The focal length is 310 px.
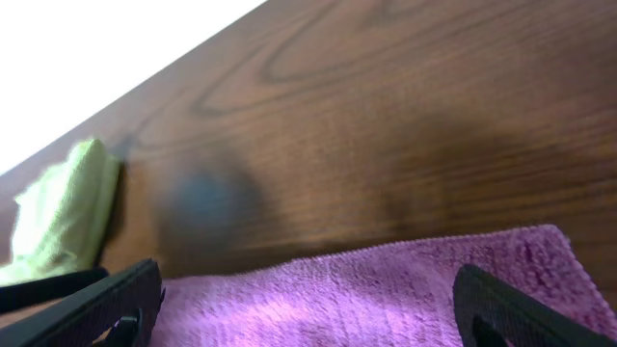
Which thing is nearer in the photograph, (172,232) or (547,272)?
(547,272)

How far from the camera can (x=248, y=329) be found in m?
0.183

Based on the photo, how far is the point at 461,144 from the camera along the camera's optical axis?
0.166 metres

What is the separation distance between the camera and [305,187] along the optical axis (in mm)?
212

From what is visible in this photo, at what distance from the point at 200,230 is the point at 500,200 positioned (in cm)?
21.1

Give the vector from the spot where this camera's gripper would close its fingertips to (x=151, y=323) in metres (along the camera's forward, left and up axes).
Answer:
(-0.004, 0.045, -0.010)

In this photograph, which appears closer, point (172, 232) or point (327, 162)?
point (327, 162)

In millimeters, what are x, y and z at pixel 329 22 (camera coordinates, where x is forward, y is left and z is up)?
(262, -20, 126)

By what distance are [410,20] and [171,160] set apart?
0.251 metres

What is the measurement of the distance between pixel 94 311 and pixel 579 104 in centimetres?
19.8

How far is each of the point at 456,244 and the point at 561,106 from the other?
0.083 metres

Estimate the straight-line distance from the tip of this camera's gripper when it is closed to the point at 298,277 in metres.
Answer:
0.087

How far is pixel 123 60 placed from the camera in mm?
433

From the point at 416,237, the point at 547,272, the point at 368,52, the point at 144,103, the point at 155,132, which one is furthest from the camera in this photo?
the point at 144,103

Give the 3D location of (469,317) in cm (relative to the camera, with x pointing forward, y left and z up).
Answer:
(8.7, -4.6, -4.1)

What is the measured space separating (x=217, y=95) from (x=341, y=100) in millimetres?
150

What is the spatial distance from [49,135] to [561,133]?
757 millimetres

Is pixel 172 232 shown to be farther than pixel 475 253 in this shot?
Yes

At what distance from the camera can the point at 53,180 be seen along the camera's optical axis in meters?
0.335

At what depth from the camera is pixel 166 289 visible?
238mm

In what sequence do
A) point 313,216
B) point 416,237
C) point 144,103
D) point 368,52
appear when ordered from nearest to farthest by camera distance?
point 416,237, point 313,216, point 368,52, point 144,103

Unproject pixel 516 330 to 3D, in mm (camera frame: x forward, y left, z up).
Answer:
(68, -46, -35)

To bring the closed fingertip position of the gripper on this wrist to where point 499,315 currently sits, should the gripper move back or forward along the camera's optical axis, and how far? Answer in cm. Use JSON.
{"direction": "back", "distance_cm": 2.2}

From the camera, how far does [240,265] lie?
0.715ft

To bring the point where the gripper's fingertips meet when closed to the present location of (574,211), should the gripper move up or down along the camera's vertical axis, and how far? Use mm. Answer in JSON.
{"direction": "up", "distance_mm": 18}

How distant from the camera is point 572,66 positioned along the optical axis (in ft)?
0.495

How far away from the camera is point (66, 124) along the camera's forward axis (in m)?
0.561
